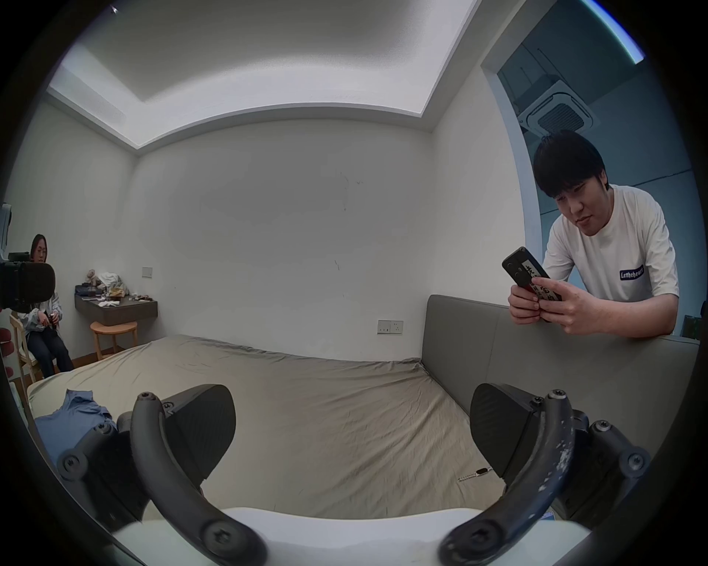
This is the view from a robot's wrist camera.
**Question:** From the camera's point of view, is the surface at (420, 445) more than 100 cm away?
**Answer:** no

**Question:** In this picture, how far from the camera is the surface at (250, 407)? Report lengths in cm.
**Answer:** 71.2 cm from the camera.

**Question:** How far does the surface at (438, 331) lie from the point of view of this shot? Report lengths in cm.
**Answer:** Its depth is about 114.0 cm.

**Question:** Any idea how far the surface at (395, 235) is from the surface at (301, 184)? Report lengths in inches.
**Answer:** Around 30.3 in, point to point.

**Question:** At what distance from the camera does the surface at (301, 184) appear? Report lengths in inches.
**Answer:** About 54.1 in from the camera.

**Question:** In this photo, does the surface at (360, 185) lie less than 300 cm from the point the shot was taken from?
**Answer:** yes

